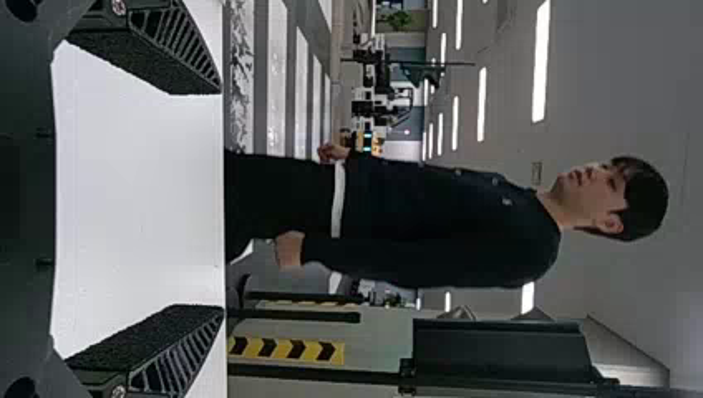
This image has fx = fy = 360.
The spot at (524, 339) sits 4.9ft from the camera.
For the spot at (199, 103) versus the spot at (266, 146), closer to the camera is the spot at (199, 103).
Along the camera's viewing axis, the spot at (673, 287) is 6.7ft out.
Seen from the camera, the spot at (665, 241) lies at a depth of 7.0ft.
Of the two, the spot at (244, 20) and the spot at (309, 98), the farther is the spot at (309, 98).
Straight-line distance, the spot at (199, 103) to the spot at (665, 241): 8.6ft.
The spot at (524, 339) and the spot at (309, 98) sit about 12.7ft from each other.
